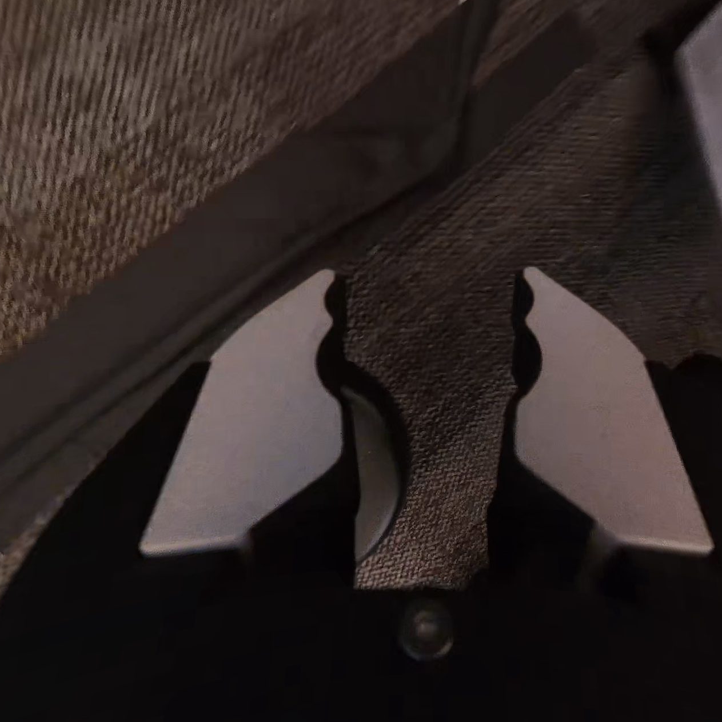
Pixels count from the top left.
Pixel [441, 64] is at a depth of 14 in.
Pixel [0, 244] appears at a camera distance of 15 in.
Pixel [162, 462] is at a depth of 3 in.
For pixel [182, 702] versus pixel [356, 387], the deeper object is pixel [356, 387].
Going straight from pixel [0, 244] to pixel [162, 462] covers 15 in.
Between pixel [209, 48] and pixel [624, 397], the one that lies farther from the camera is pixel [209, 48].
